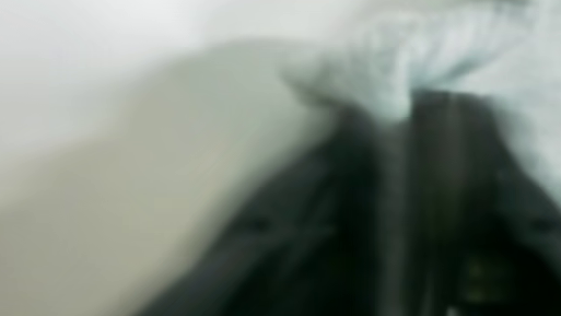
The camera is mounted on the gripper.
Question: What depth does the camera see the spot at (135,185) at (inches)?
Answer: 4.7 inches

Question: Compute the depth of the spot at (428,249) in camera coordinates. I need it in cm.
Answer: 9.5 centimeters

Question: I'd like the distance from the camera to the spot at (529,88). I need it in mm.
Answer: 117 millimeters

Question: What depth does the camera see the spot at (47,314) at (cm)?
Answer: 12.1 centimeters

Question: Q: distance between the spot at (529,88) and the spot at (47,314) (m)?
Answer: 0.103 meters

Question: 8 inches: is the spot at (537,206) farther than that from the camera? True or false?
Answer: false

